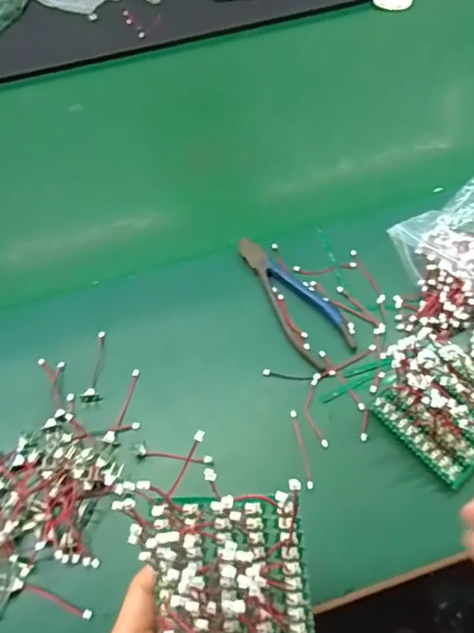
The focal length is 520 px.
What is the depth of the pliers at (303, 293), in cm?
45.4
